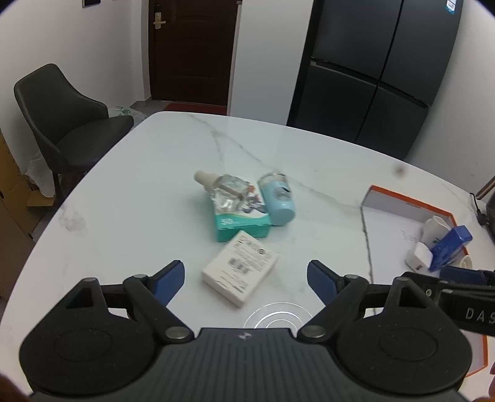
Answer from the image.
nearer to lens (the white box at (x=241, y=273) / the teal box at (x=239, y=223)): the white box
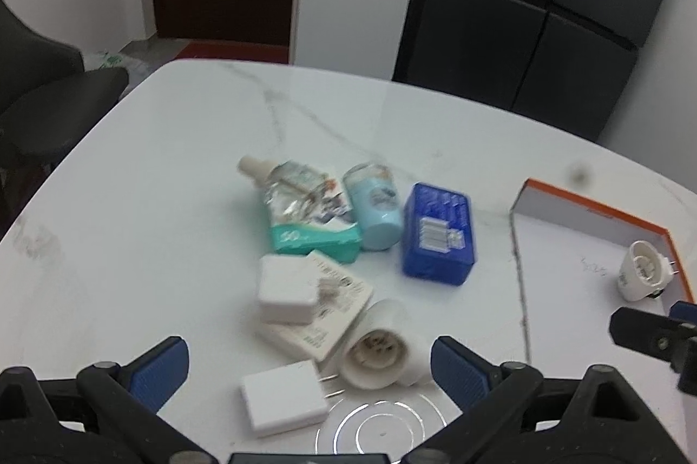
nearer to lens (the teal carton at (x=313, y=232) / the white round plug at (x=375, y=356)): the white round plug
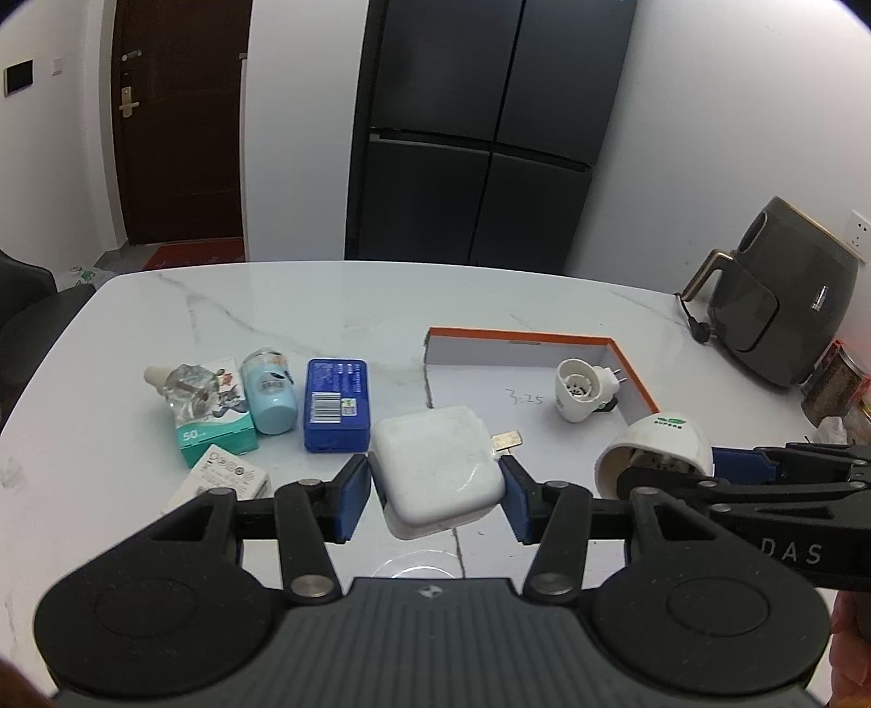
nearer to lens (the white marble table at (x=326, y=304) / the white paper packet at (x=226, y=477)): the white paper packet
